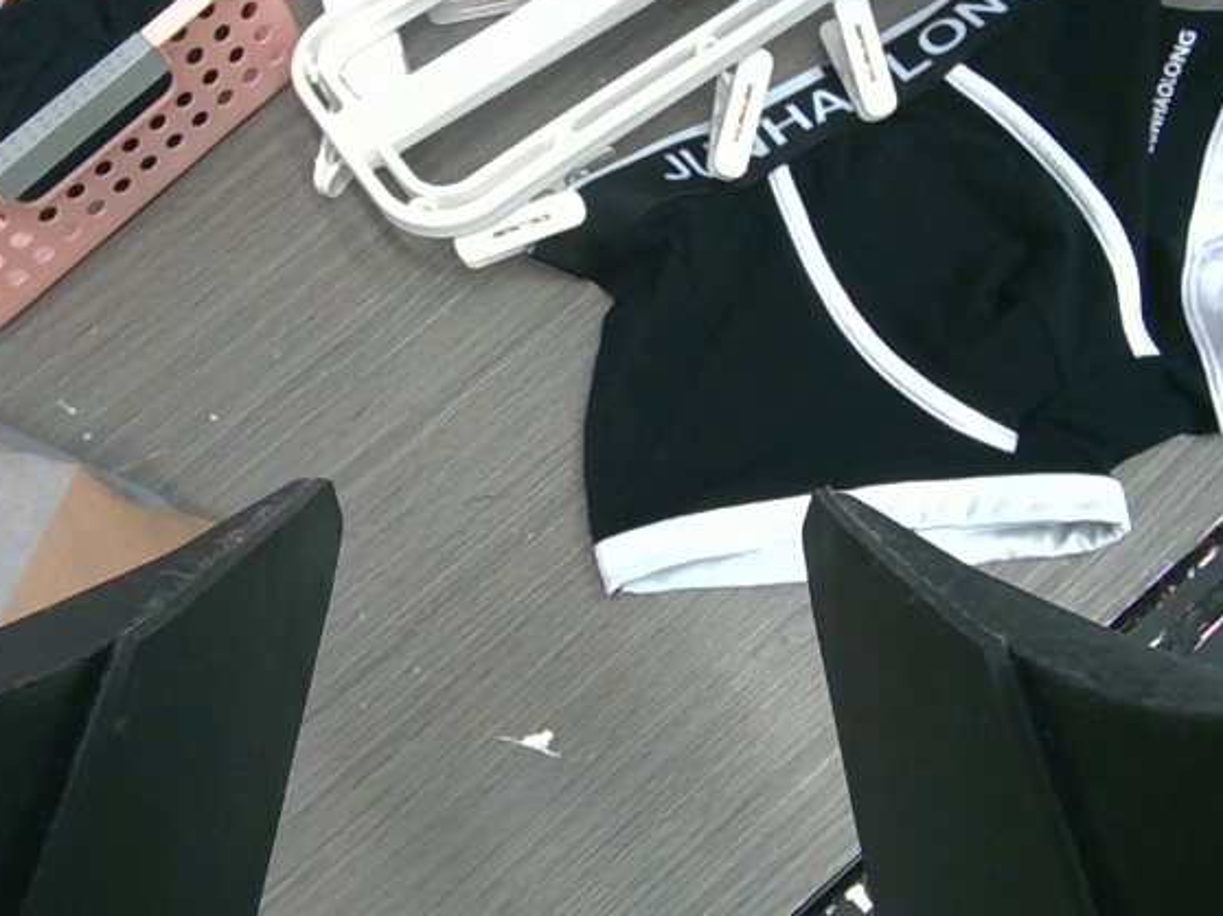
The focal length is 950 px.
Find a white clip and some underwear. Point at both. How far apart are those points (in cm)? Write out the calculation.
White clip: pixel (849, 33), depth ≈ 39.2 cm
Underwear: pixel (939, 314), depth ≈ 37.2 cm
Difference in the image plane ≈ 12.2 cm
Depth difference = 39.2 − 37.2 = 2.0 cm
Distance = √(difference in the image plane² + depth difference²) = √(12.2² + 2.0²) = 12.4 cm
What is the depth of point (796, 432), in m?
0.365
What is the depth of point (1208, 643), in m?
0.336
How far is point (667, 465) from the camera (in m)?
0.365
